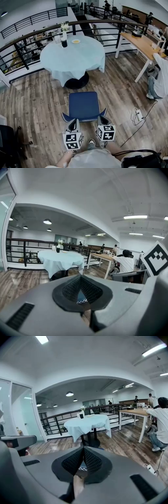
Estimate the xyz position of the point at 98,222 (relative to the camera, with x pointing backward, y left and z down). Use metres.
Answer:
(-2.523, -0.830, -1.661)

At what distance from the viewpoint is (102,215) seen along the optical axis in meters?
2.745

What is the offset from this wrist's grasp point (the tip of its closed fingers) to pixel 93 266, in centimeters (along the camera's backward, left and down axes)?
(-248.2, -50.9, 73.4)

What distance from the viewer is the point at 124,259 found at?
43.49 inches

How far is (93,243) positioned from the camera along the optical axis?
662.5cm

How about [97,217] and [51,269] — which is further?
[97,217]

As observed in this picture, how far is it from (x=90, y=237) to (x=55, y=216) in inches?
195.38

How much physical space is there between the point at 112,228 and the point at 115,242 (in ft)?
6.802

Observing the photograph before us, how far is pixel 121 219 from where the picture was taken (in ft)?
9.367

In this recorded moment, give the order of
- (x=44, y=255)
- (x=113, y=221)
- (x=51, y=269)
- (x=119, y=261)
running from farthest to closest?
(x=113, y=221)
(x=119, y=261)
(x=44, y=255)
(x=51, y=269)

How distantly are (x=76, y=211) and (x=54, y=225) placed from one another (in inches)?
163.76

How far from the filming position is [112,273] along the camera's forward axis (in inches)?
71.10

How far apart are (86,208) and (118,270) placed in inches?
118.79

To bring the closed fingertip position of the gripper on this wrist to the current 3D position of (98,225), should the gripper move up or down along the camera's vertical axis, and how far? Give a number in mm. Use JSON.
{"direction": "up", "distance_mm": 1575}

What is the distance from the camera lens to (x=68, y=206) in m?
1.379

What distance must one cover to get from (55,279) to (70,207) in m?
2.433

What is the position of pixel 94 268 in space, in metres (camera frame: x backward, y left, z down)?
(-2.367, -0.501, 0.820)

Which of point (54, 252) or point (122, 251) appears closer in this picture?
point (54, 252)

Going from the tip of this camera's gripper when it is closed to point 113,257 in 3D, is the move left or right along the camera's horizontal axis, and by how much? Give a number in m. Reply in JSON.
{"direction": "right", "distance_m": 0.912}

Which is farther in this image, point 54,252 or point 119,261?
point 119,261

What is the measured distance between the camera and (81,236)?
6.391 metres

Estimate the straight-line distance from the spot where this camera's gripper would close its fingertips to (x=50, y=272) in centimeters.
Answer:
70.6

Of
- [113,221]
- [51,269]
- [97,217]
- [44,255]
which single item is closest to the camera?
[51,269]

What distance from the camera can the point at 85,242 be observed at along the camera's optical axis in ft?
22.015

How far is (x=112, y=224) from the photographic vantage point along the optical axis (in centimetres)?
383.5

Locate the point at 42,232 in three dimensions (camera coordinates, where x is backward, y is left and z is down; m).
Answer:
(-3.829, 4.178, -2.035)

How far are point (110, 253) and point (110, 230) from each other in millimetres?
1930
